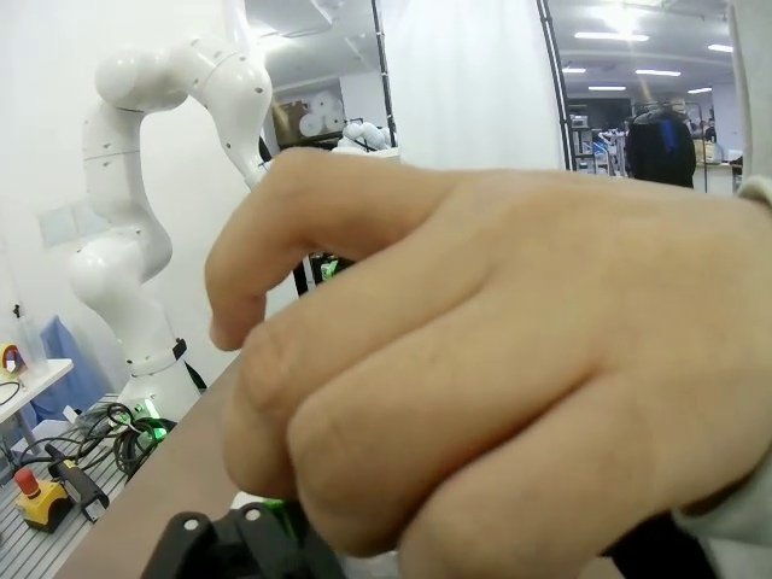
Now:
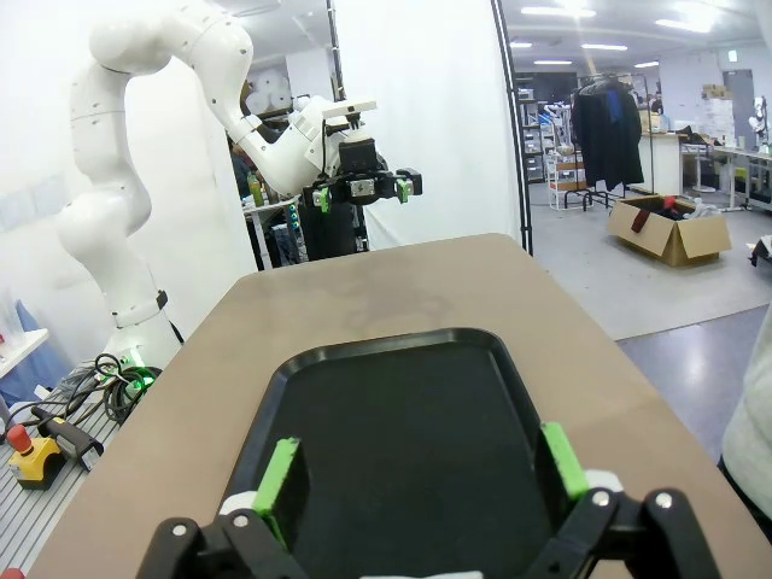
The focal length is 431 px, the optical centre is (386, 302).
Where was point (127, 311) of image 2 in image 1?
[141, 361]
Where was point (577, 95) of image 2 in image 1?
[631, 124]
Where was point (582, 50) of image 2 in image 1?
[636, 75]
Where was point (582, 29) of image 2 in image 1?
[635, 54]
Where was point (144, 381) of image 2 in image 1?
[155, 434]
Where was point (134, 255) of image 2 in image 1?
[150, 302]
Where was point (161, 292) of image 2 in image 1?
[179, 341]
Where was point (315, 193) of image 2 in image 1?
[324, 265]
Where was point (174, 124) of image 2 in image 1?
[214, 151]
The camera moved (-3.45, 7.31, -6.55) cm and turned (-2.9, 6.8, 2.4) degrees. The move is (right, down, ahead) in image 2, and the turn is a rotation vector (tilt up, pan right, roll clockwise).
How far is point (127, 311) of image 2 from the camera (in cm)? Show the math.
Match in image 1: (141, 361)
Lens distortion: too large to triangulate
Depth by eye ≈ 69.6 cm
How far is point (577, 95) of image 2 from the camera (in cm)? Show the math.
Match in image 1: (631, 124)
Lens distortion: too large to triangulate
Depth by eye ≈ 378.8 cm
